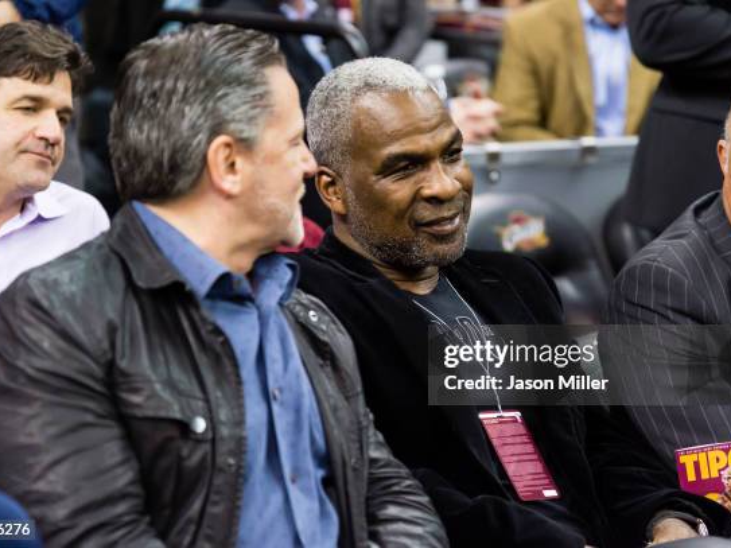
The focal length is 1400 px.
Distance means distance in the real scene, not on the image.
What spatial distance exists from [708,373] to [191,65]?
1.43 m

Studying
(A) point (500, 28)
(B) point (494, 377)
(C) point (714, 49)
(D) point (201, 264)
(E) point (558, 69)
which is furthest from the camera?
(A) point (500, 28)

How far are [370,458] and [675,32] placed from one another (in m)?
1.85

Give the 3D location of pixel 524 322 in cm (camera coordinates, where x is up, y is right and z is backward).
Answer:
(-10, 33, -289)

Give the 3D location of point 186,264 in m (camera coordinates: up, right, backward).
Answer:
(0.01, -0.27, -2.07)

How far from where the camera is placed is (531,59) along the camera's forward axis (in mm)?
5748

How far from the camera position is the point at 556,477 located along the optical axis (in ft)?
8.97

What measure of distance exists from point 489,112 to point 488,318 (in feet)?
6.74

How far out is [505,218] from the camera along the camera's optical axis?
4.15m

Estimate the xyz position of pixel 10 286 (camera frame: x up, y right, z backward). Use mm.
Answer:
(-18, -516, -2027)

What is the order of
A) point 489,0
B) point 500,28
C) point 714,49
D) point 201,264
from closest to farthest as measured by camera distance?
point 201,264 < point 714,49 < point 500,28 < point 489,0

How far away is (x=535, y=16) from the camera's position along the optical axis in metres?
5.78

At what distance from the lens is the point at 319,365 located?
224cm

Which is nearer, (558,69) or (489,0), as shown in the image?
(558,69)

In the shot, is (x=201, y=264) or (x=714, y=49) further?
(x=714, y=49)

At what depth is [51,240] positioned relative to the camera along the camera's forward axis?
120 inches

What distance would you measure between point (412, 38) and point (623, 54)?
1483 millimetres

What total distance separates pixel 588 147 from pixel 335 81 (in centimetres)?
236

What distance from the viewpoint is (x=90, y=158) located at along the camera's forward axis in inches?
247

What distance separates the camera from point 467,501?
2.51 metres

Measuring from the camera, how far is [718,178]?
3889mm

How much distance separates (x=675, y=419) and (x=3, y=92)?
1574mm

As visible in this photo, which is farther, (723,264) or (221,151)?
(723,264)
